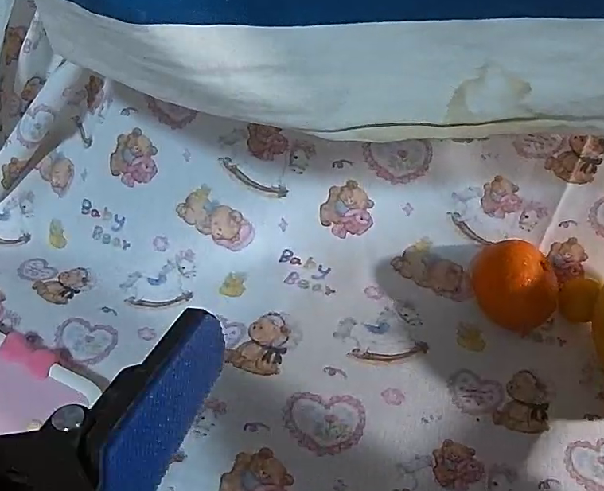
Looking through the camera, the point at (404, 50) is about 15.7 cm away.
The camera sees the point at (60, 150) at a depth of 30.2 cm.
Out of the point at (516, 482) and the point at (114, 395), the one further from the camera is the point at (516, 482).
The depth of the point at (150, 32) is 14.8 cm.
The segment joining the point at (475, 340) and the point at (404, 50) has a length of 16.0 cm.
The depth of the point at (475, 340) is 24.7 cm.
